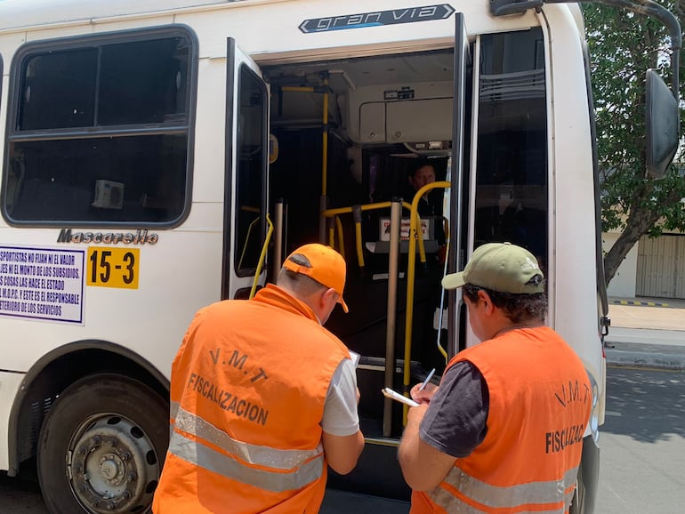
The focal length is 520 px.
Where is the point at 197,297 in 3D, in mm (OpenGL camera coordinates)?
(-738, -205, -2646)

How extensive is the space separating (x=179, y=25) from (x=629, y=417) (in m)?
5.91

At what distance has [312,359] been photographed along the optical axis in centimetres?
149

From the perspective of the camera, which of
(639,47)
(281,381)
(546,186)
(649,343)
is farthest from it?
(649,343)

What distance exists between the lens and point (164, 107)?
9.00 feet

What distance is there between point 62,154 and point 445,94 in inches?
96.5

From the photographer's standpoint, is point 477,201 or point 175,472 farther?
point 477,201

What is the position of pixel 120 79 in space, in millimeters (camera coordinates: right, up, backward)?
(-1187, 949, -2789)

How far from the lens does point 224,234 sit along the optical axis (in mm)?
2443

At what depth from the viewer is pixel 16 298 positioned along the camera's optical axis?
114 inches

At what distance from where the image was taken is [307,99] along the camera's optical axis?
4008 millimetres

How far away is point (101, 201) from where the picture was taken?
9.26ft

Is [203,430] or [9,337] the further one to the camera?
[9,337]

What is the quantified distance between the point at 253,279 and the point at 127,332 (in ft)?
2.29

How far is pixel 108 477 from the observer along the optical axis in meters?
2.74

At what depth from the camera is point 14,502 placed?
11.4 feet

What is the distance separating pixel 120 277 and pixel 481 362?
204 centimetres

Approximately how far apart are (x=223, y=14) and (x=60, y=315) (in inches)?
71.4

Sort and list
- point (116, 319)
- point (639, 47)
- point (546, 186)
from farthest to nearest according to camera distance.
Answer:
point (639, 47), point (116, 319), point (546, 186)

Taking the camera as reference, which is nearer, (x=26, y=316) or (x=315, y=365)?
(x=315, y=365)

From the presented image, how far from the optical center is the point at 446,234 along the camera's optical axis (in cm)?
411

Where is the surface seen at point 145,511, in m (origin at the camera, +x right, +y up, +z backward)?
(-1.03, -1.33, -2.72)

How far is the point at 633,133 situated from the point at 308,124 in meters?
4.93
